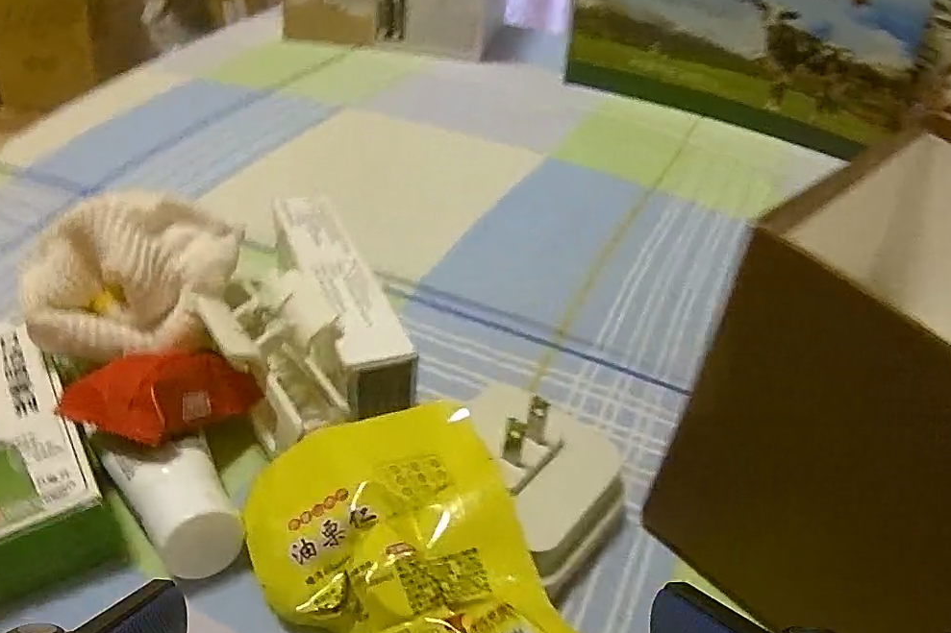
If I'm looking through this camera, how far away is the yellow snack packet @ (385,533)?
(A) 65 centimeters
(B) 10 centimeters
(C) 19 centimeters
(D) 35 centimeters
(C) 19 centimeters
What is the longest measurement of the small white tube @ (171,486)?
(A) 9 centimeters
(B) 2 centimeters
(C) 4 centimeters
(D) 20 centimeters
(C) 4 centimeters
